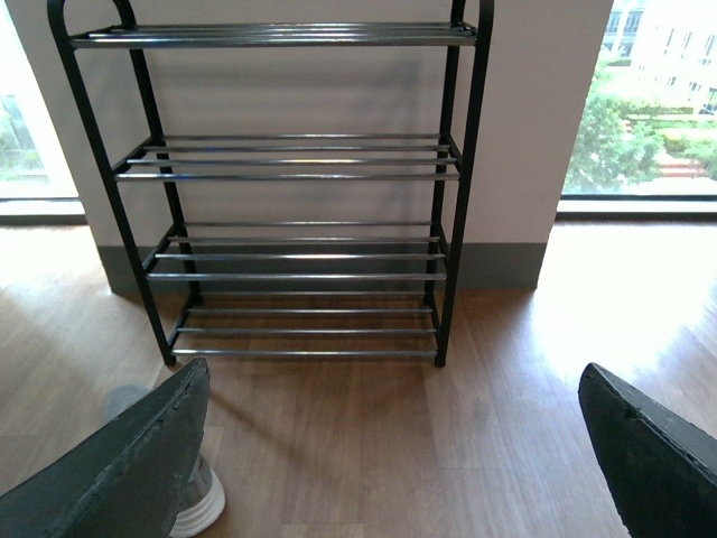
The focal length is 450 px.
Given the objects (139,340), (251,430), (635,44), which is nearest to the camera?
(251,430)

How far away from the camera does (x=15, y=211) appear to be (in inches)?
48.18

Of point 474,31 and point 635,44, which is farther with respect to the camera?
point 635,44

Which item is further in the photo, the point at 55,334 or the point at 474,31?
the point at 55,334

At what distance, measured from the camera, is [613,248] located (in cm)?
114.2

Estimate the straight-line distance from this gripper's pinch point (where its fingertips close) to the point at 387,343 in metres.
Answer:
0.749

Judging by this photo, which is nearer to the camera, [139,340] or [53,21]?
[53,21]

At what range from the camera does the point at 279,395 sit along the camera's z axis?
73.9 cm

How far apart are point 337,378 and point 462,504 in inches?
11.07

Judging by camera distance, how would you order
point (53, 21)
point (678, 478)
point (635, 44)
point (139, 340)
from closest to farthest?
1. point (678, 478)
2. point (53, 21)
3. point (139, 340)
4. point (635, 44)

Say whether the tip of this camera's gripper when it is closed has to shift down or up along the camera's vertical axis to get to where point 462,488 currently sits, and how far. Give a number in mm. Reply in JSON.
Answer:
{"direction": "down", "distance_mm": 270}

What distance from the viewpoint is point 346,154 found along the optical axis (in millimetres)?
785

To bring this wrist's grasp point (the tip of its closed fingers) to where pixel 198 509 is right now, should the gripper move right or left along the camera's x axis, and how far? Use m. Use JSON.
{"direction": "left", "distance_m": 0.208}

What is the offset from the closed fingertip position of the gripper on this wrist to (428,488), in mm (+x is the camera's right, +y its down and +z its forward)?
(87, 270, 507)

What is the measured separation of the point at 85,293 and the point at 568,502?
1.004 m

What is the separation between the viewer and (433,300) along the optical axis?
0.906 metres

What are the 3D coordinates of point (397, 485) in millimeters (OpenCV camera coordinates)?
(53, 291, 610)

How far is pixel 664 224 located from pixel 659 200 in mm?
81

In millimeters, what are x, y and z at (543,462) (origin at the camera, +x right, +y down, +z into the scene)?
(266, 271, 638)

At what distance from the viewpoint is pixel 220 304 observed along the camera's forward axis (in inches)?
36.70

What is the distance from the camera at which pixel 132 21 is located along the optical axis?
0.621m

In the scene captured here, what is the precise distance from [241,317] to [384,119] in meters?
0.470

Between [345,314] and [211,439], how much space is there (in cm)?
34.9

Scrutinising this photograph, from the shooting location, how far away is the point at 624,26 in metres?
1.048

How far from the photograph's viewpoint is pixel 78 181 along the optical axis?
0.839m

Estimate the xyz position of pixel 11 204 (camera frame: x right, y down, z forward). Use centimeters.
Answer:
(-98.3, -19.7, 125.1)

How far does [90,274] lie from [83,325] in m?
0.208
